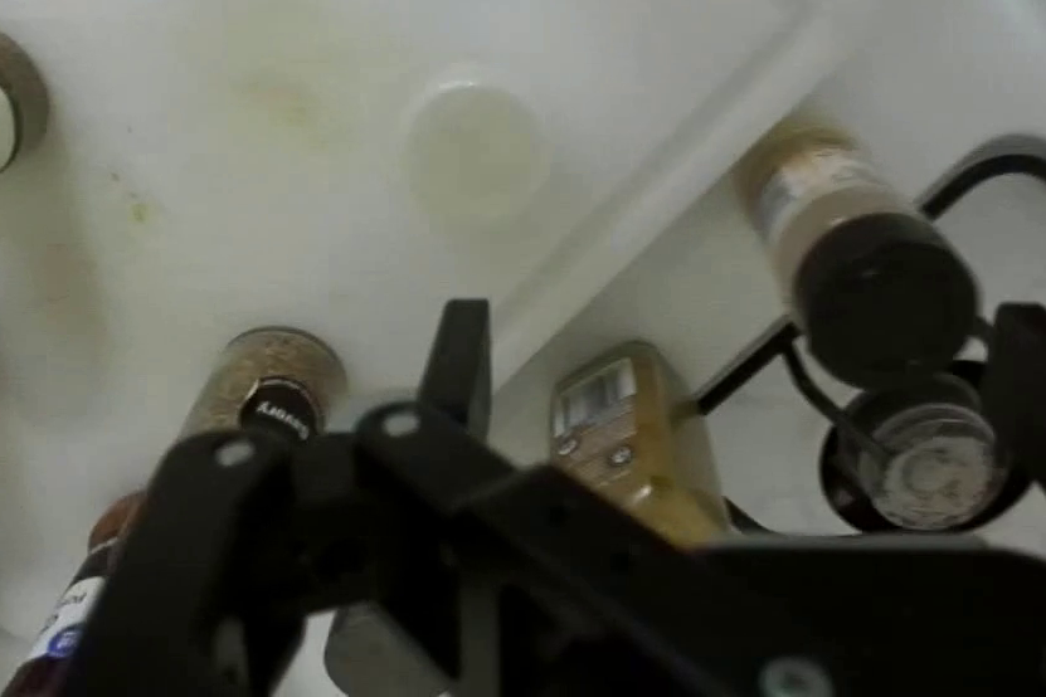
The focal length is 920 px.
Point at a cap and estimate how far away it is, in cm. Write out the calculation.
Pixel: (888, 302)
Endpoints: (804, 329), (967, 268)
Apparent size = √((967 − 804)² + (329 − 268)²) = 174 px
Real size ≈ 4.3 cm
Distance = focal length × real size / apparent size = 920 × 4.3 / 174 = 22.7 cm
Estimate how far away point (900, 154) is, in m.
0.33
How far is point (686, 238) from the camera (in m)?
0.34
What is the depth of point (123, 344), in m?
0.31
